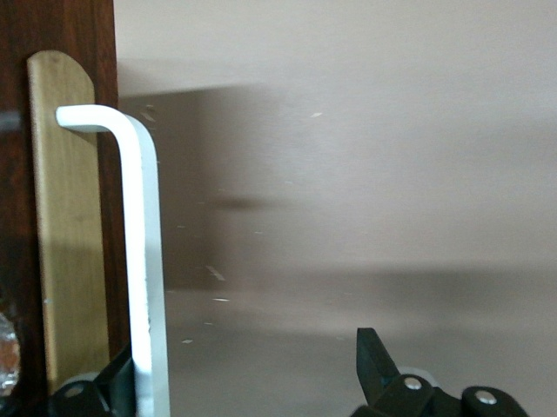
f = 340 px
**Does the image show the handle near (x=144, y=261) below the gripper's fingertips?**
No.

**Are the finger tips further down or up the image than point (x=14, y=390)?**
In the image, the finger tips appear further up.

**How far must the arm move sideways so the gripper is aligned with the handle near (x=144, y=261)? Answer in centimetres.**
For the handle near (x=144, y=261): 3.6 cm to the left.

